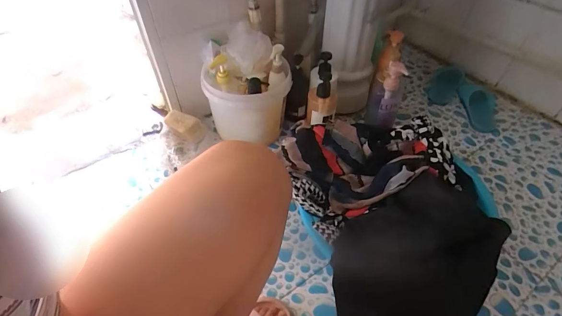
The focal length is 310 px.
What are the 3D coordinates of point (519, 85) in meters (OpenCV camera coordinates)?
(0.842, -0.257, 1.090)

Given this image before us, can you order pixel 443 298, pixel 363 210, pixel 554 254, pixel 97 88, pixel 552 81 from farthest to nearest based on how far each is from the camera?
pixel 97 88
pixel 552 81
pixel 554 254
pixel 363 210
pixel 443 298

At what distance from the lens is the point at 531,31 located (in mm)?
1007

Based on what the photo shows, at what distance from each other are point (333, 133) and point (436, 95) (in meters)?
0.636

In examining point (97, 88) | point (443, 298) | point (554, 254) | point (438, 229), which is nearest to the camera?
point (443, 298)

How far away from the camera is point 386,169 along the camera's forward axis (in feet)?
2.147

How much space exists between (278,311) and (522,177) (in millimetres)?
786

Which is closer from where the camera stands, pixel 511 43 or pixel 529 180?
pixel 529 180

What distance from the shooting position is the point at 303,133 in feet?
2.239

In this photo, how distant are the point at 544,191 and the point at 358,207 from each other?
1.974 feet

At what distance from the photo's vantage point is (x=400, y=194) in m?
0.583

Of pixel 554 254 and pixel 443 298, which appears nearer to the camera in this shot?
pixel 443 298

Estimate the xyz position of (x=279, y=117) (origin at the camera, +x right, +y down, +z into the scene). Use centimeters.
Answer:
(-0.3, -11.1, 83.4)

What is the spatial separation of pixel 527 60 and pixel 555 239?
2.062 feet

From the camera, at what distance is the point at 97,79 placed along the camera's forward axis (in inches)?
54.40

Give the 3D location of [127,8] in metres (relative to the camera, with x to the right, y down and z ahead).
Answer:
(-0.817, -0.799, 1.643)

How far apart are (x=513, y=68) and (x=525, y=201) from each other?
0.521 meters

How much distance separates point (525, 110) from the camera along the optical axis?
106.2cm

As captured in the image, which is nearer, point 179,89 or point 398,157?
point 398,157

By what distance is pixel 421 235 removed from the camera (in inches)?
20.96

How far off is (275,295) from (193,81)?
24.20 inches

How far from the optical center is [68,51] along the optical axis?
4.867ft

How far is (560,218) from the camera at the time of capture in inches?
31.09
